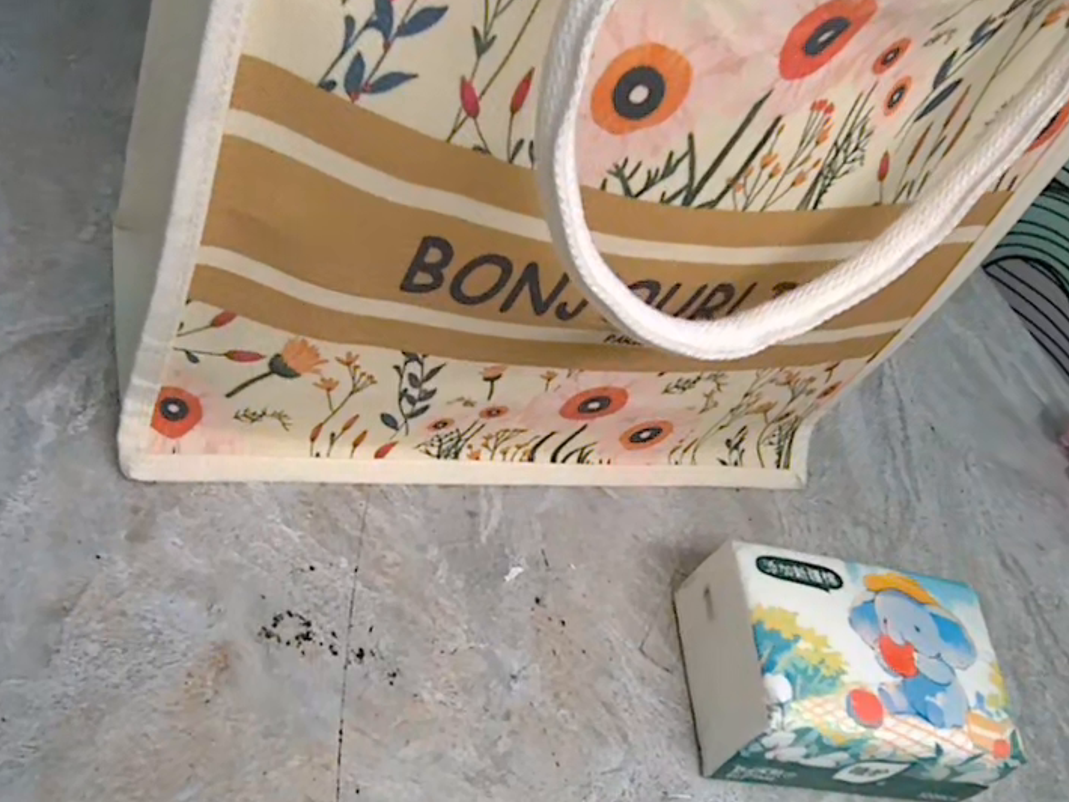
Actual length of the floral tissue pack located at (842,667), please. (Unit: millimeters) 148 mm
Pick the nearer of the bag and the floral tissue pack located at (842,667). the bag
